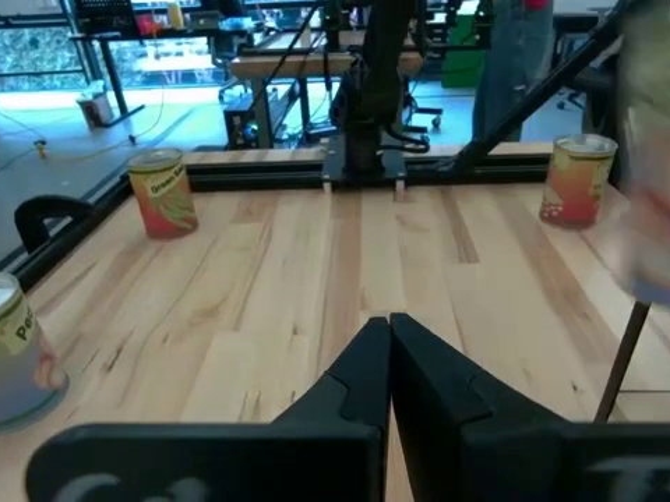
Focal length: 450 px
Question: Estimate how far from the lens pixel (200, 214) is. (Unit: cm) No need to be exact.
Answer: Roughly 63 cm.

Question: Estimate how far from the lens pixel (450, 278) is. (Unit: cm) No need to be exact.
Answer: Roughly 47 cm.

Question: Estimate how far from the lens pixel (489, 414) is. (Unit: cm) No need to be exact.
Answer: Roughly 6 cm.

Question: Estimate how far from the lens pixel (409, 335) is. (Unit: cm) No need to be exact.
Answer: Roughly 9 cm.

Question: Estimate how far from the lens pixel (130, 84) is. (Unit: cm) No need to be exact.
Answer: Roughly 412 cm.

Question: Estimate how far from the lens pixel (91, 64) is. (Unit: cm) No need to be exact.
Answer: Roughly 400 cm.

